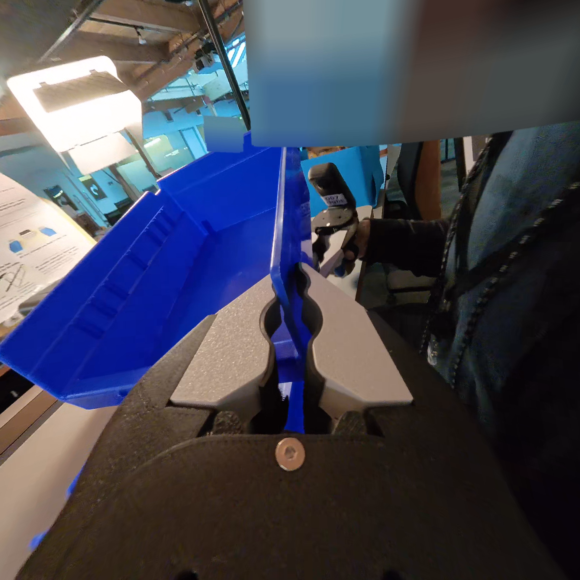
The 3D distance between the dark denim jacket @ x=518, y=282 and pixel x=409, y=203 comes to 1346 millimeters.
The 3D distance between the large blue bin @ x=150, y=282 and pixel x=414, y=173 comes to 1356 millimeters.
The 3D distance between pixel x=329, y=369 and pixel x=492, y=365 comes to 214 millimeters.
